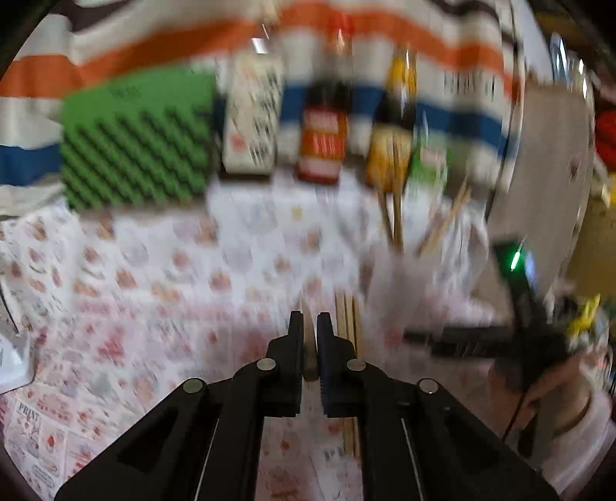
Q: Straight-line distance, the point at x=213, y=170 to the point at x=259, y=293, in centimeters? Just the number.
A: 17.6
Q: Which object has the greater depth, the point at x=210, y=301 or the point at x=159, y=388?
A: point at x=210, y=301
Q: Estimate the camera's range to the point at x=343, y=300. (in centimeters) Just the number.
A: 34.0
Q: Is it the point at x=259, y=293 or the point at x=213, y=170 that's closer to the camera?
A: point at x=213, y=170
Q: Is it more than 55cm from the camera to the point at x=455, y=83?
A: no
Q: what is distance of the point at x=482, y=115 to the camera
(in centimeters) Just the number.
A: 24.5
